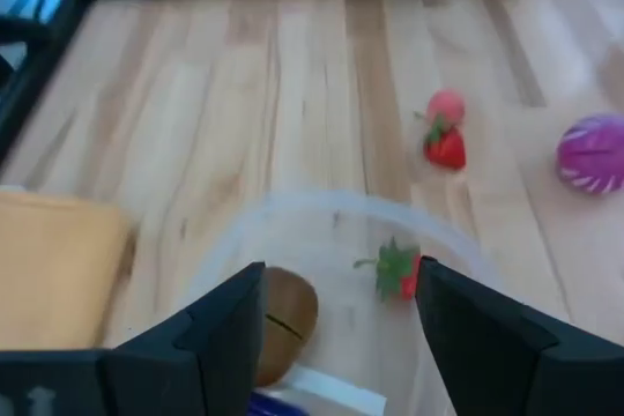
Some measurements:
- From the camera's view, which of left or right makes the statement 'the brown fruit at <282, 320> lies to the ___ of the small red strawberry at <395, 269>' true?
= left
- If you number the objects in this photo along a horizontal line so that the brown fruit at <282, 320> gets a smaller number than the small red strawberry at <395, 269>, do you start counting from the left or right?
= left
